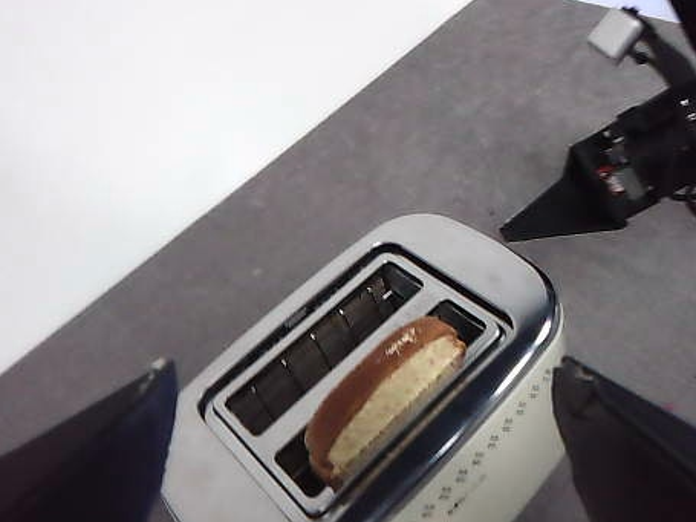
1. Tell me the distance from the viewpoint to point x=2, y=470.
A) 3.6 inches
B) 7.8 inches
A
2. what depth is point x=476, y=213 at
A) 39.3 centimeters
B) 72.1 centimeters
B
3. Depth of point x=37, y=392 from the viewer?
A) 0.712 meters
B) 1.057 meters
A
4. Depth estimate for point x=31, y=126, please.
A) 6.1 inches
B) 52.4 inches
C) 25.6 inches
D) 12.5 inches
C
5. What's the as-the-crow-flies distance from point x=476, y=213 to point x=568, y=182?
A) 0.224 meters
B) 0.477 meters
A
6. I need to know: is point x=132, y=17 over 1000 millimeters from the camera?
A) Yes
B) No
B
